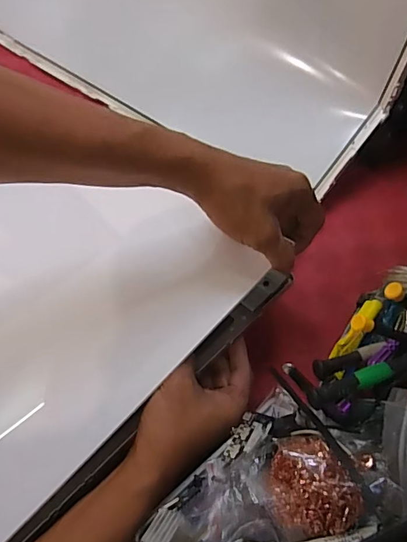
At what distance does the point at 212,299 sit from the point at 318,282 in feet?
0.508

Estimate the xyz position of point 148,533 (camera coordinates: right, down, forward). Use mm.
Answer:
(-38, 185, 292)

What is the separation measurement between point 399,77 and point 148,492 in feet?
1.583

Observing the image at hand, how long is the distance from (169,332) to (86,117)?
162 mm

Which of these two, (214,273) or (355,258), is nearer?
(214,273)

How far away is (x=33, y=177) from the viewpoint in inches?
12.98

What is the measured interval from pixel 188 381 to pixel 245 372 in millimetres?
53

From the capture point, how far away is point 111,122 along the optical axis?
32.2 cm

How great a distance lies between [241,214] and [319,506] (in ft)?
0.678

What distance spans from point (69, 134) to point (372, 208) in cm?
36.5

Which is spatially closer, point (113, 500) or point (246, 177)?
point (113, 500)

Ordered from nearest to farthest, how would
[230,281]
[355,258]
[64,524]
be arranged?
[64,524] < [230,281] < [355,258]

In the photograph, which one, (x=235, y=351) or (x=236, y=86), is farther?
(x=236, y=86)

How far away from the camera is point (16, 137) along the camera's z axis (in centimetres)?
30.5

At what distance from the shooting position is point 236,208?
34.2 cm

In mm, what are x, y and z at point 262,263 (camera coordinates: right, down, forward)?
(50, -4, 381)

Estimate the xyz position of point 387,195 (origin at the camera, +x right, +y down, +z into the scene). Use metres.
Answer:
(0.217, -0.084, 0.552)

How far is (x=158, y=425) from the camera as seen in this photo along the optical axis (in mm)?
327

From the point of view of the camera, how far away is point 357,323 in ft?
0.959

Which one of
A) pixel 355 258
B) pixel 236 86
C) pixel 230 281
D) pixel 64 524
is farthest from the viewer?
pixel 236 86

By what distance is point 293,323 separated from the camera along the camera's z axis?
1.485 feet

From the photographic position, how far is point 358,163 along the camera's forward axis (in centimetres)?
60.0

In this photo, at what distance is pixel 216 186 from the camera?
33.8 centimetres
